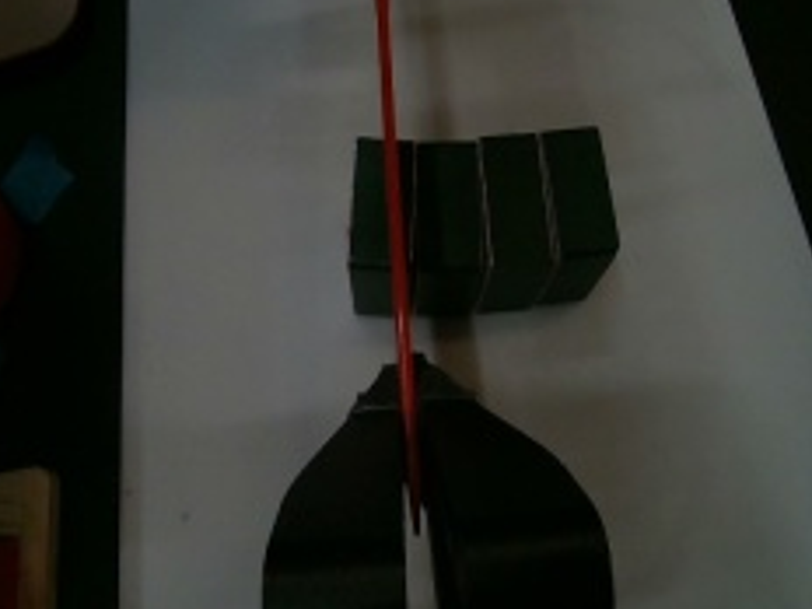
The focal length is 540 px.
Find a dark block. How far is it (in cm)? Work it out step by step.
Location: (582, 218)
Opposite edges: (549, 216), (615, 217)
Apparent size = √((615 − 549)² + (217 − 216)²) = 66 px
True size ≈ 1.9 cm
Distance from the camera = focal length × true size ÷ apparent size = 540 × 1.9 ÷ 66 = 15.5 cm
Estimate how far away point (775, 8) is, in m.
0.21
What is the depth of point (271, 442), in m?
0.17
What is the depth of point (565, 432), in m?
0.17
